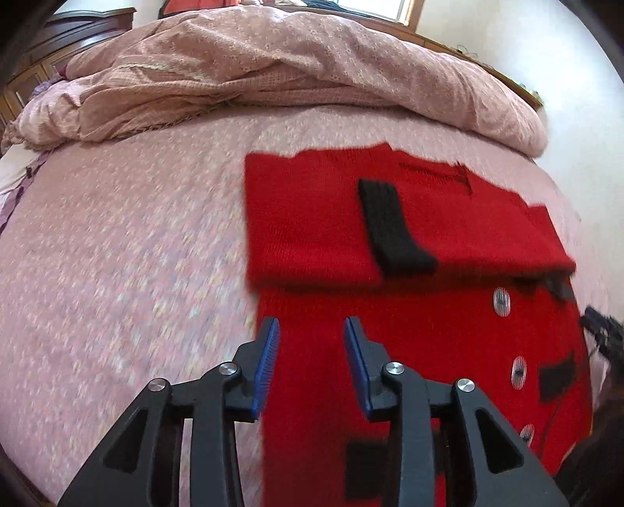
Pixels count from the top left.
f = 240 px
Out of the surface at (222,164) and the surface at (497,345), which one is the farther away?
The surface at (222,164) is further.
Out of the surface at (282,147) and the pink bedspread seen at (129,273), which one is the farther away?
The surface at (282,147) is further.
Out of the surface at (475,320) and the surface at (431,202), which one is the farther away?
The surface at (431,202) is further.
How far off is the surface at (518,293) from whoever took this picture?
185 mm.
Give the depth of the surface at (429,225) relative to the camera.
Estimated at 192 mm.
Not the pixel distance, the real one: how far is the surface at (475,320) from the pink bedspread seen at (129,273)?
approx 294 mm
